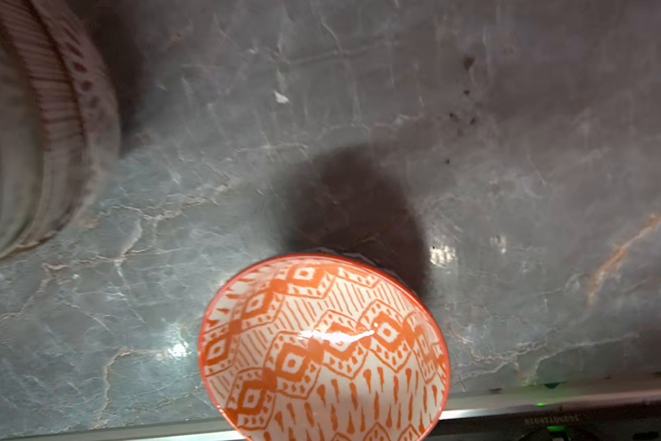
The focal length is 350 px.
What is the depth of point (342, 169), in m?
0.183
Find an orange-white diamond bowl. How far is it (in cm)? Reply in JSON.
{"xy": [325, 361], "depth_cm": 21.5}
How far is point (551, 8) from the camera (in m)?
0.150
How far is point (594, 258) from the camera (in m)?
0.193
